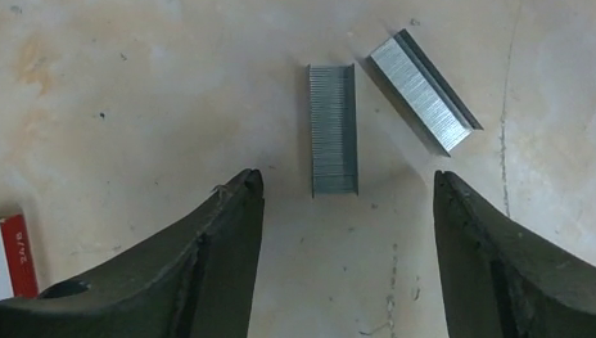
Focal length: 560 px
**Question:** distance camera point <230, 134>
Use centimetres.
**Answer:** Point <230, 134> has a depth from the camera of 15.6 cm.

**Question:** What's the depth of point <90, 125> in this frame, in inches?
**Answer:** In this image, the depth of point <90, 125> is roughly 6.1 in.

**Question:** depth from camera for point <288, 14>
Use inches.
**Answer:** Along the camera's viewing axis, point <288, 14> is 6.0 in out.

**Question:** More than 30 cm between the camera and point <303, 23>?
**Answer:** No

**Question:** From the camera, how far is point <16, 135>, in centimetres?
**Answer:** Along the camera's viewing axis, point <16, 135> is 15.4 cm out.

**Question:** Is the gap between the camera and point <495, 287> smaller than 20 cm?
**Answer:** Yes

